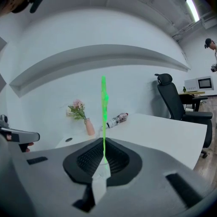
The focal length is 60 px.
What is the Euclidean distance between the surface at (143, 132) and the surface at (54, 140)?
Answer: about 78.6 centimeters
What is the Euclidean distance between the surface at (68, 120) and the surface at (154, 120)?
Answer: about 70.5 centimeters
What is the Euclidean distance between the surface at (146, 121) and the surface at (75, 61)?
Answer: about 86.3 centimeters
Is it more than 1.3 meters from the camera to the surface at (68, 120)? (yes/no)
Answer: no
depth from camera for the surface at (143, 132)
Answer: about 32.8 centimeters
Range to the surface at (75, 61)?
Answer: about 52.1 centimeters
